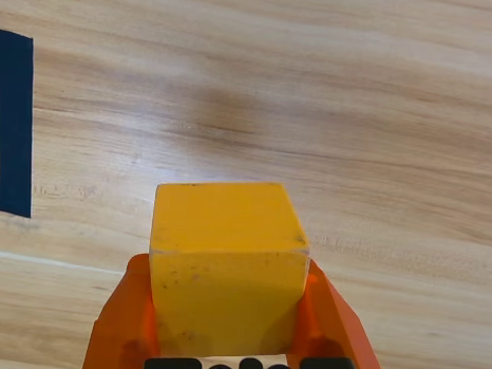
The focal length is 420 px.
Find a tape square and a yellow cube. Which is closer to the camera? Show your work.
Tape square: pixel (15, 121), depth ~ 23.2 cm
Yellow cube: pixel (225, 266), depth ~ 10.7 cm
Depths: 10.7 < 23.2
Closer: yellow cube
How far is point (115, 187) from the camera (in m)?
0.248
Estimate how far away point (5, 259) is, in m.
0.270
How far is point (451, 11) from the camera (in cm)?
20.5
